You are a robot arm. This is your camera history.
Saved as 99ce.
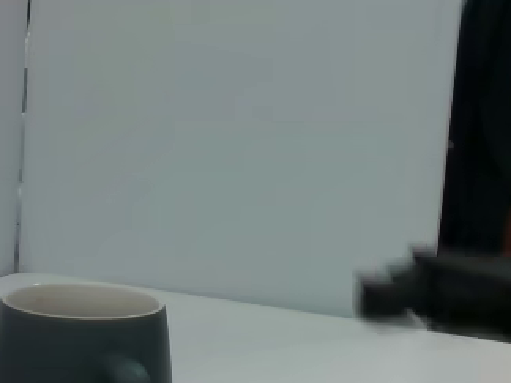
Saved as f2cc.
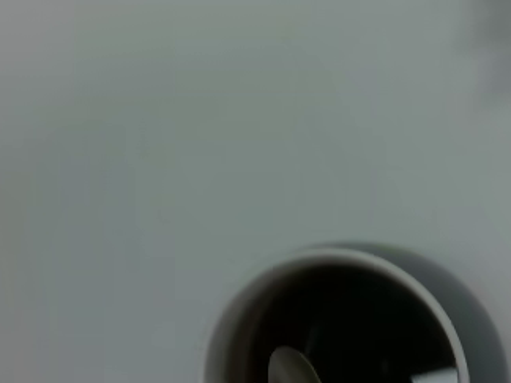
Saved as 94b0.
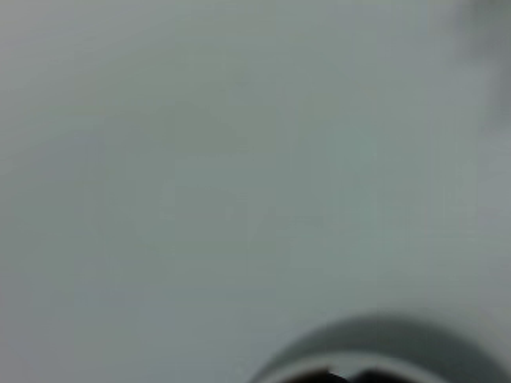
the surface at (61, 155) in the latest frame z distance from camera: 35.7 cm
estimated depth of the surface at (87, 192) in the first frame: 91.9 cm
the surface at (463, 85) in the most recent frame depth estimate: 32.4 cm
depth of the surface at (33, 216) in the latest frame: 35.9 cm
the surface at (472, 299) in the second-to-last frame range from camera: 35.5 cm
